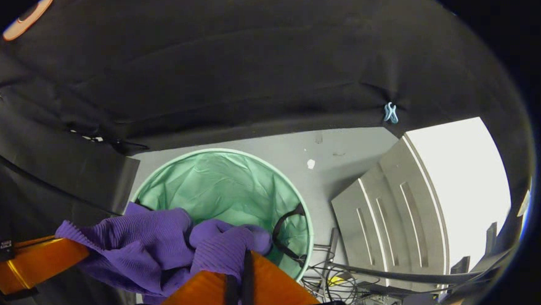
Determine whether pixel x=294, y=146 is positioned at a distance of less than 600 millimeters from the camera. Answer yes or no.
no
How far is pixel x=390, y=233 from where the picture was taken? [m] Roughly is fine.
0.43 meters
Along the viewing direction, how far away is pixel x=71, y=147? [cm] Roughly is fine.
53 centimeters
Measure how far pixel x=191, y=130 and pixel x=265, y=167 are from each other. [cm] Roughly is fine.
64 centimeters
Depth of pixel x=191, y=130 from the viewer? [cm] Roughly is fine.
92 centimeters
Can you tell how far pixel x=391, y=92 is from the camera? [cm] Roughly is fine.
89 centimeters
